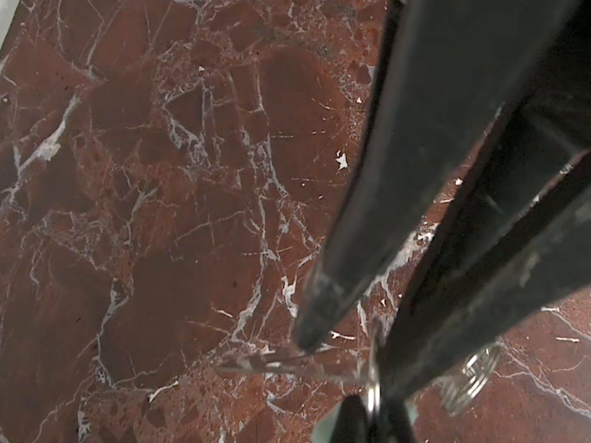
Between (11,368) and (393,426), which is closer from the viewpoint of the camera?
(393,426)

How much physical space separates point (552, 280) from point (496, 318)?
0.036 ft

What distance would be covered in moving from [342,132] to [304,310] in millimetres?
333

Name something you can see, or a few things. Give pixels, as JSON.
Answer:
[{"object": "pale white tag", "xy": [323, 435]}, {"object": "keyring", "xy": [470, 379]}]

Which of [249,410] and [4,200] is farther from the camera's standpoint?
[4,200]

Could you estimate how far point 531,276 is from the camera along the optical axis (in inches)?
2.74

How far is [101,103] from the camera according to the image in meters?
0.498

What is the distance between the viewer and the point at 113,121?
1.608 ft

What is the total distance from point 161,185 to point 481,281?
41.3 cm

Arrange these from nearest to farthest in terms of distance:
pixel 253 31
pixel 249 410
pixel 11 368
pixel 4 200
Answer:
1. pixel 249 410
2. pixel 253 31
3. pixel 11 368
4. pixel 4 200

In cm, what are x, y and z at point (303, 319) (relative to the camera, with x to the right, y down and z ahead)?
(0.2, 1.5, 8.9)

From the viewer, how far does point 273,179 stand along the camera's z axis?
42.4cm

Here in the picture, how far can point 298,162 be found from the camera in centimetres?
41.9

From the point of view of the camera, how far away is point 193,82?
1.531 ft

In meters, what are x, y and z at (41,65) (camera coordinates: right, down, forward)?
(-0.254, -0.153, 0.531)

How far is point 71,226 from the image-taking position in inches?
19.23

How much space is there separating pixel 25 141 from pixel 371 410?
1.710 ft

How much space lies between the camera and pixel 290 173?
420 mm
